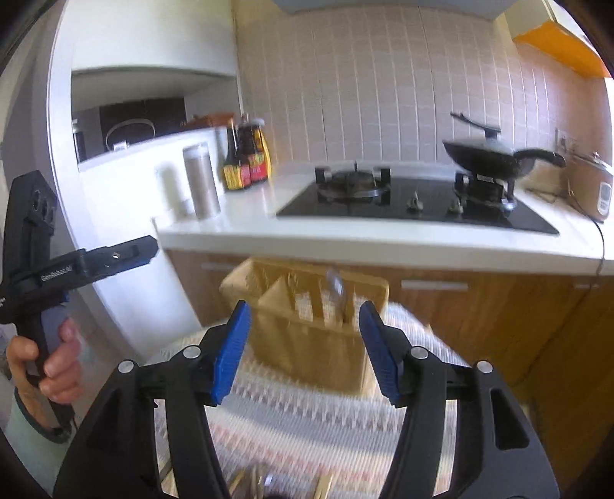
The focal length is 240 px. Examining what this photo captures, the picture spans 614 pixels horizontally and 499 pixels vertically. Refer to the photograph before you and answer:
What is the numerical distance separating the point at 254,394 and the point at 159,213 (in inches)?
21.75

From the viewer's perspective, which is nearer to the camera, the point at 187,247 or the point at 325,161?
the point at 187,247

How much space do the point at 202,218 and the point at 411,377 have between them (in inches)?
24.54

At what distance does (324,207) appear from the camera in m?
0.567

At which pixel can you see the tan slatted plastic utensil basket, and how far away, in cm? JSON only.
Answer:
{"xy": [307, 326], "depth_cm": 21.4}

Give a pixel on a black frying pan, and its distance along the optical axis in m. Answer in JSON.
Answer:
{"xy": [491, 157], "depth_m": 0.410}

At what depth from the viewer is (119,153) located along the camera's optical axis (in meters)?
0.421

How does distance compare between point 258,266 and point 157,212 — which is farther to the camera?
point 157,212

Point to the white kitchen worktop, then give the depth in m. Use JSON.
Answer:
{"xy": [383, 239], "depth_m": 0.395}

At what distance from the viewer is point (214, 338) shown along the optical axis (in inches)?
3.42

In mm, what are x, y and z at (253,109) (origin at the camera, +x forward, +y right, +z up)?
(902, -237, 625)

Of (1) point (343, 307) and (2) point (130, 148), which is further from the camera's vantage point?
(2) point (130, 148)

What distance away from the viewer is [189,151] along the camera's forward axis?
500 millimetres

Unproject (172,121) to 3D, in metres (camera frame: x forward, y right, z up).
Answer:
(0.886, -0.644, 0.619)

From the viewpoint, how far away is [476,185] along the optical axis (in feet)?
1.772

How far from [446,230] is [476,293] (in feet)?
0.509

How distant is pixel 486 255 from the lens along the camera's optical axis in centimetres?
33.7

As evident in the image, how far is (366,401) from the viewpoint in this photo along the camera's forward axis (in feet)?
0.832

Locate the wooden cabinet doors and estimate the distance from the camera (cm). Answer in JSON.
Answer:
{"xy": [480, 307], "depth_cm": 40.9}

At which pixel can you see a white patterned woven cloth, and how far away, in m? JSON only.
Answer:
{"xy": [307, 418], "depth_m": 0.244}

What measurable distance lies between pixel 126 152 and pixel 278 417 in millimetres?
661

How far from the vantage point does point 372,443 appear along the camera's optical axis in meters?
0.200

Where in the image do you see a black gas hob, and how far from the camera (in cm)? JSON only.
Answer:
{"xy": [415, 199], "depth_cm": 47.9}
